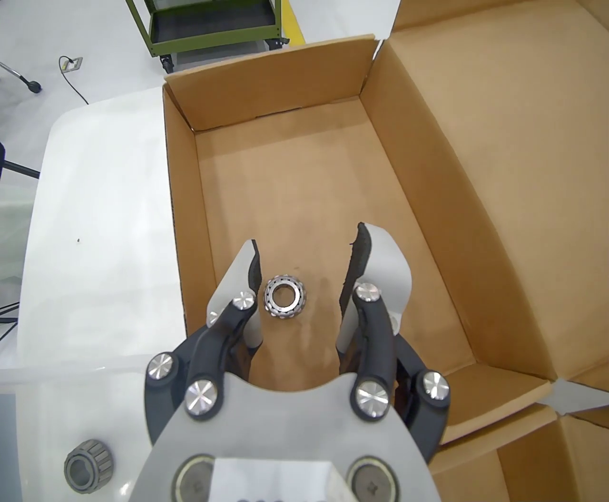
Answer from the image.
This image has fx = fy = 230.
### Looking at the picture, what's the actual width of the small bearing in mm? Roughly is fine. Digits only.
35

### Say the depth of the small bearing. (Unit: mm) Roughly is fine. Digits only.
190

